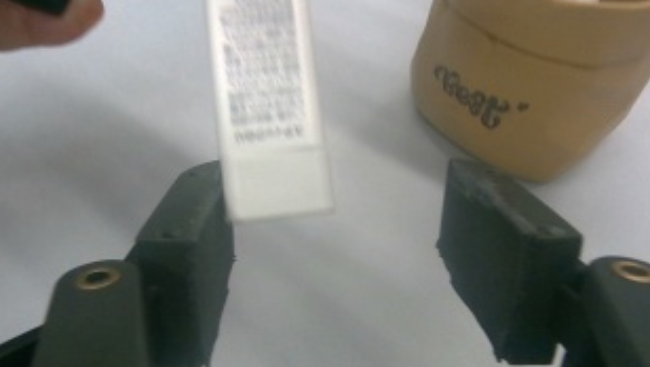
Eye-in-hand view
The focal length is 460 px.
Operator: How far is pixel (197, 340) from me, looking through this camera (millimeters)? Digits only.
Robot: 75
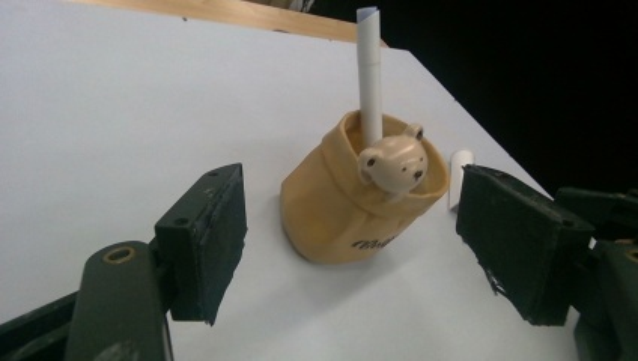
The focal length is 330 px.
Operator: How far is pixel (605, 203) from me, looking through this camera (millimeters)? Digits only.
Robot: 254
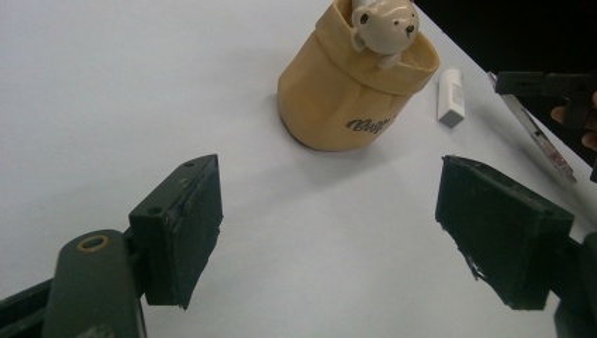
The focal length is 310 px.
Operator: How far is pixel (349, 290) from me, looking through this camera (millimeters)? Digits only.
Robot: 161
